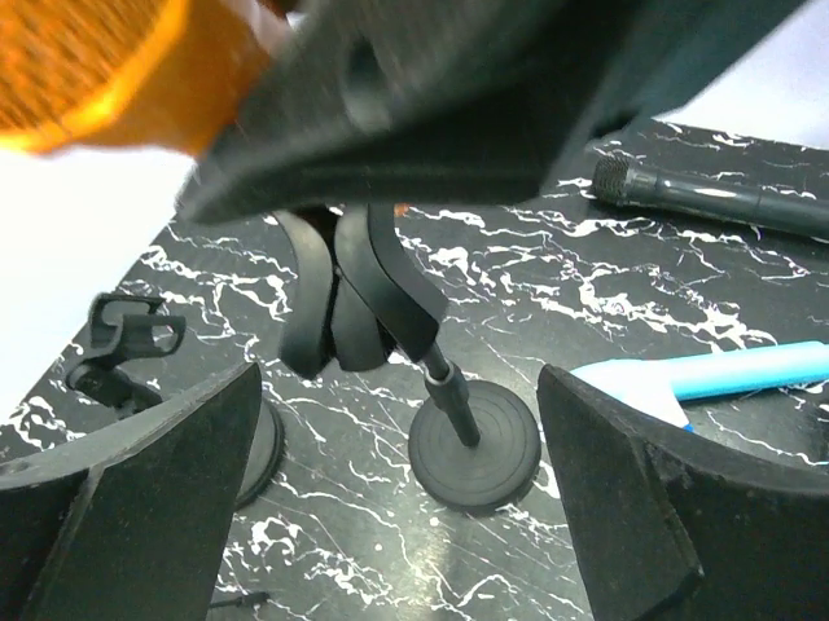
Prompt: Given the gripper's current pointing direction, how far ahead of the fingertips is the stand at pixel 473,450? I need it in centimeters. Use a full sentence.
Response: The fingertips would draw even with the stand at pixel 473,450 after a forward move of 10.0 cm.

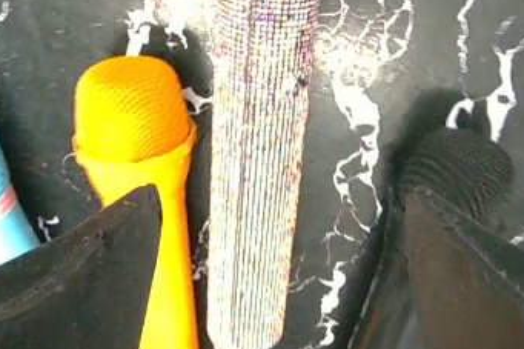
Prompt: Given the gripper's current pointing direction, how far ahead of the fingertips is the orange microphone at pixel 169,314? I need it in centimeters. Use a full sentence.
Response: The fingertips would draw even with the orange microphone at pixel 169,314 after a forward move of 3.3 cm.

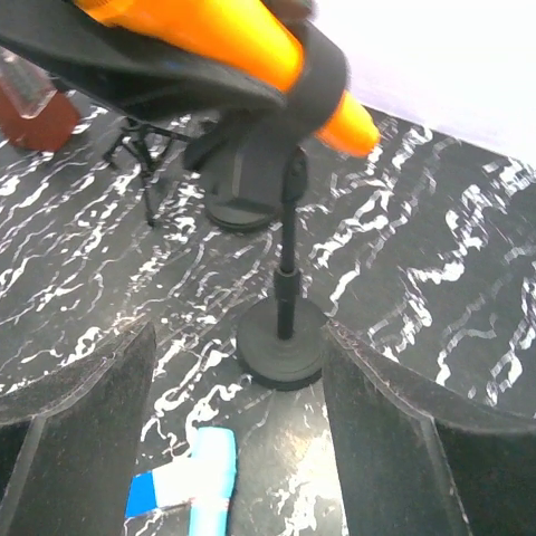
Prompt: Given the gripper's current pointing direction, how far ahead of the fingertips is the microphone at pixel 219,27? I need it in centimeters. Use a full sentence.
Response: The fingertips would draw even with the microphone at pixel 219,27 after a forward move of 9.7 cm.

